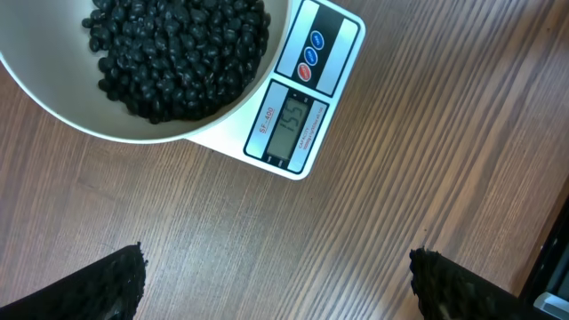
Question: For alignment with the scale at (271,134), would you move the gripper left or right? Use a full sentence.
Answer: To grasp the scale at (271,134), the jaws have to slide left.

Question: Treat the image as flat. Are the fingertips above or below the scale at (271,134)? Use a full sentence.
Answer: The fingertips appear below the scale at (271,134) in the image.

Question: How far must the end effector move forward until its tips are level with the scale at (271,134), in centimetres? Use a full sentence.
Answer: The approach-axis offset between the TCP and the scale at (271,134) is 16.5 cm.

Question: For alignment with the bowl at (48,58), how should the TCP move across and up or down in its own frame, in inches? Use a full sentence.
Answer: Aligning the claw with the bowl at (48,58) in the gripper's frame takes 5.8 in left and 2.0 in up.

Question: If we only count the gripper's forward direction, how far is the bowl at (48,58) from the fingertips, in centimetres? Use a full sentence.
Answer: The gripper's remaining advance to be level with the bowl at (48,58) is 11.9 cm.

